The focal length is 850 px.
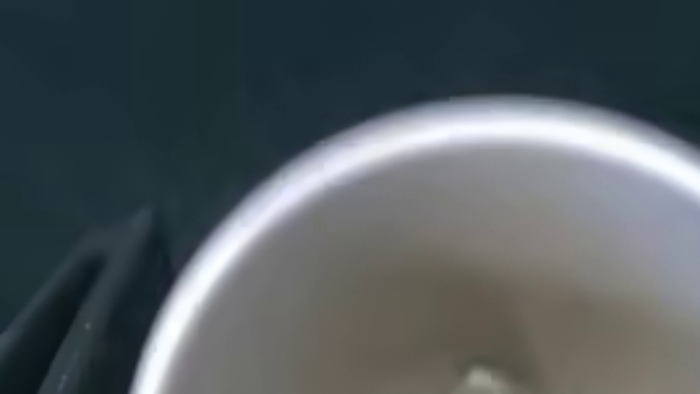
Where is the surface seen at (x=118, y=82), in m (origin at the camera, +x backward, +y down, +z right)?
(-0.213, -0.027, -0.056)

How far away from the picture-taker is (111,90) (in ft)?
0.698

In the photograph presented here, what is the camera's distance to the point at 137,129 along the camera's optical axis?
20.9 cm

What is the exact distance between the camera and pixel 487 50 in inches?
8.17

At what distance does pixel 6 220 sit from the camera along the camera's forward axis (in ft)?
0.670

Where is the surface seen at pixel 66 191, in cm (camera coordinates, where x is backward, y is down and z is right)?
(-20.5, -0.1, -6.6)

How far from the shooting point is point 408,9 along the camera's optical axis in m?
0.213

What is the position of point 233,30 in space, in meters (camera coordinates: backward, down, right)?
(-0.215, -0.040, -0.028)

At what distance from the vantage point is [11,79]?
0.708 ft

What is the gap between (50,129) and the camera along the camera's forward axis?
21.1 cm

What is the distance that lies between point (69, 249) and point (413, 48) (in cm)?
9.4

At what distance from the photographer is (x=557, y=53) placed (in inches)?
8.10

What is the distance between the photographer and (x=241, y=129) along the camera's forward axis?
0.206 metres

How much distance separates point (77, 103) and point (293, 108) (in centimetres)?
5.3

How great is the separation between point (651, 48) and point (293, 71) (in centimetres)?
8.6
